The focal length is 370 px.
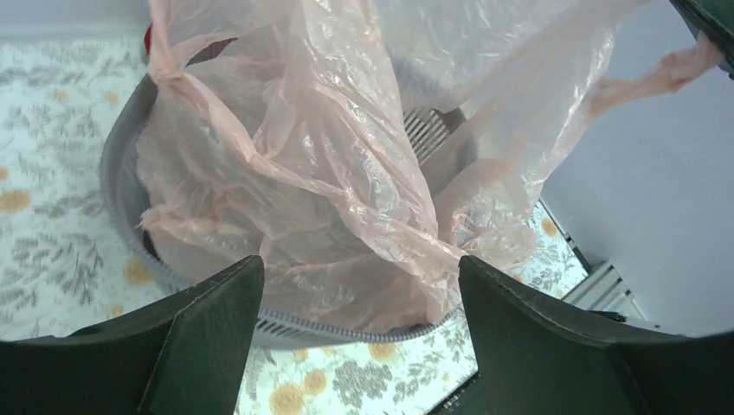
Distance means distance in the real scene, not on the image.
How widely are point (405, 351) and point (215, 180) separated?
411mm

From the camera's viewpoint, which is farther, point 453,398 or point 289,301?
point 453,398

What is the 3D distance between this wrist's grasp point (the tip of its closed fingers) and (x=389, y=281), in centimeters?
9.4

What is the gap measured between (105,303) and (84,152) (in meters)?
0.20

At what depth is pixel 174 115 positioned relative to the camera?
216 millimetres

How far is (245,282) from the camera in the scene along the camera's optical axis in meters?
0.12

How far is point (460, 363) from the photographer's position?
0.56 meters

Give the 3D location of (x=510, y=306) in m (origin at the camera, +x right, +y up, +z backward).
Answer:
(0.037, -0.025, -0.097)

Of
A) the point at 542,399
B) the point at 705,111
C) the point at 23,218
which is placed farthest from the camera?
the point at 705,111

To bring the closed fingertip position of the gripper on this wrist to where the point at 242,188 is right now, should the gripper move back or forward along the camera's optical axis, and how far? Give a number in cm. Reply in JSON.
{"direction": "forward", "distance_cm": 7.2}

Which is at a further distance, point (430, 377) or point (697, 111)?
point (697, 111)

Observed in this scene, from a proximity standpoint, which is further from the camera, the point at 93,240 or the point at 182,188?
the point at 93,240

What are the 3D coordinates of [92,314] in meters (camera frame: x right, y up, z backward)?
(-0.308, -0.114, -0.410)

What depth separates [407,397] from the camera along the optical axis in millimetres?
510

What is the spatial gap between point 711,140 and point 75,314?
37.03 inches

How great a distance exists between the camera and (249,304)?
5.10 inches

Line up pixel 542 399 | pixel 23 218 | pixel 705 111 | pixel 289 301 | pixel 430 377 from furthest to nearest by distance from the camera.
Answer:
pixel 705 111, pixel 430 377, pixel 23 218, pixel 289 301, pixel 542 399

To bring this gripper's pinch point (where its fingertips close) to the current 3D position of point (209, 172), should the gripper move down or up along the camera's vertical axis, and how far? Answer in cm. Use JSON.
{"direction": "up", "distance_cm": 4.2}

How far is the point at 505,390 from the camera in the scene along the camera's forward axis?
10.1 centimetres

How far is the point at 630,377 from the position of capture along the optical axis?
0.177 feet

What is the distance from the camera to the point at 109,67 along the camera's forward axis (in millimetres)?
539

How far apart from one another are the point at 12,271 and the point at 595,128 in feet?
3.07

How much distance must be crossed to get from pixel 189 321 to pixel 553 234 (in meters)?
0.81

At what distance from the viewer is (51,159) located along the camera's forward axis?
458mm

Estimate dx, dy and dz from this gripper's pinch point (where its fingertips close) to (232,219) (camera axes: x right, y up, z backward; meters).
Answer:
(-0.084, 0.014, -0.086)

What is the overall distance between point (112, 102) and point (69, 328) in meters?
0.31

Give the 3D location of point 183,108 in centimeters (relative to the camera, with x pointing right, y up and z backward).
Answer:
(-10.0, 5.6, -20.1)
